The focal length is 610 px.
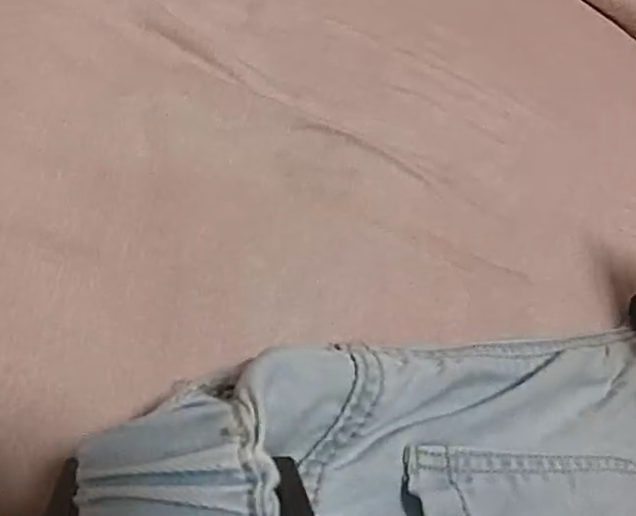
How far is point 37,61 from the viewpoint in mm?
178

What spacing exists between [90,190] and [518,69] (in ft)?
0.964

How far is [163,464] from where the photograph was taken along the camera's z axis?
9.5 centimetres

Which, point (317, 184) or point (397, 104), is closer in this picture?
point (317, 184)

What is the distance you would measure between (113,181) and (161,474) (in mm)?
97

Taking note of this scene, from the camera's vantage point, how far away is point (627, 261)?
0.291 m

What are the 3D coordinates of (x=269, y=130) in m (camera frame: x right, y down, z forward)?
(-0.016, -0.044, 0.207)

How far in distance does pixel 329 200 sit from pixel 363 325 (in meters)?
0.046

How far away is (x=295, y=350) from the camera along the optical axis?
14.1 cm

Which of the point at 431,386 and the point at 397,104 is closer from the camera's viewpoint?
the point at 431,386

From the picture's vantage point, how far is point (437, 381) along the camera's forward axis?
163mm

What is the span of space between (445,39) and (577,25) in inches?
10.62

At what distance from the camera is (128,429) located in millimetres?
100

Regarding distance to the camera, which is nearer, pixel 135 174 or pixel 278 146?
pixel 135 174

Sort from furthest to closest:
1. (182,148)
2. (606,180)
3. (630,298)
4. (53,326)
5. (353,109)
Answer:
1. (606,180)
2. (630,298)
3. (353,109)
4. (182,148)
5. (53,326)

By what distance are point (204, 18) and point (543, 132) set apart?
0.635 ft

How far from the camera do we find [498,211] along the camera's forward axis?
0.248 metres

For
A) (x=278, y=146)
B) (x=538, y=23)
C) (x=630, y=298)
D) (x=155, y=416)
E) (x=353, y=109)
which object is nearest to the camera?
(x=155, y=416)

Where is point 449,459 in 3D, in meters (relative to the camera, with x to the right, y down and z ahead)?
(0.037, 0.053, 0.156)

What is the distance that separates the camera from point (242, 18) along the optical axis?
9.59 inches

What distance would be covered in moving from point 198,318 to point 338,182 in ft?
0.260

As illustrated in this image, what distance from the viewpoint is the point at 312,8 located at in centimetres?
27.6

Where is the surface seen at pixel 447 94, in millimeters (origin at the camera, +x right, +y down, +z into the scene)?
(66, -80, 287)
